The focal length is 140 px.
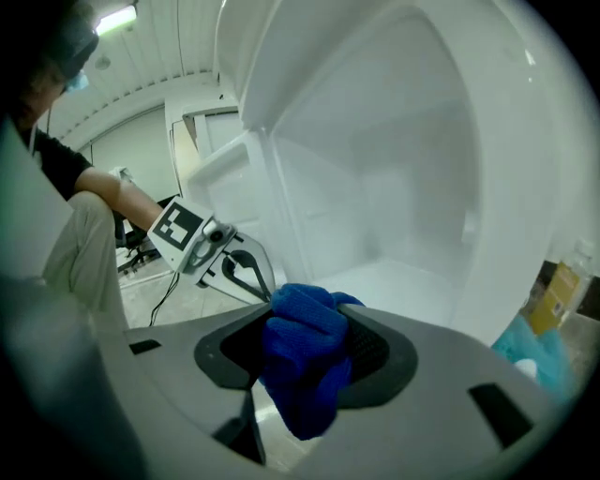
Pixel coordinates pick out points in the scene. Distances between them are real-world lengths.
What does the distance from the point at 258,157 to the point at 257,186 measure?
2.02 inches

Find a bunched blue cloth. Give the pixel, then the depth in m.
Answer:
[302, 352], 0.070 m

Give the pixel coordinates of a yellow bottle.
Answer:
(562, 282)

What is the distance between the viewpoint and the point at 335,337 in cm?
7.5

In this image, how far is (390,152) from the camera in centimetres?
19.5

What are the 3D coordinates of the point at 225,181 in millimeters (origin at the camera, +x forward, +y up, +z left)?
(309, 138, 185)

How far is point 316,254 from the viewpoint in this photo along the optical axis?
0.898 ft

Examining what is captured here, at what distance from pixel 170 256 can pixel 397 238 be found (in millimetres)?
367

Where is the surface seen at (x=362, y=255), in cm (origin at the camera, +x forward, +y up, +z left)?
(29.9, -3.9, -13.6)

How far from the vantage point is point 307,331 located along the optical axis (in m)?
0.08

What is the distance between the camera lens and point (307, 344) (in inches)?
2.82

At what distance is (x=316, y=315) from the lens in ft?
0.27

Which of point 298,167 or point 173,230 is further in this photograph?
point 298,167

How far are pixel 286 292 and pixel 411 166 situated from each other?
0.821 feet

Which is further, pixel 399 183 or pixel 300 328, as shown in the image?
pixel 399 183

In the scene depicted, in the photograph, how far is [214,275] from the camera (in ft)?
0.58

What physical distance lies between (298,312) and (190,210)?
0.604 feet

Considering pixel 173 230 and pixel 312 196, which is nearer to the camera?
pixel 173 230

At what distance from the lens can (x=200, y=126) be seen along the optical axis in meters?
0.48
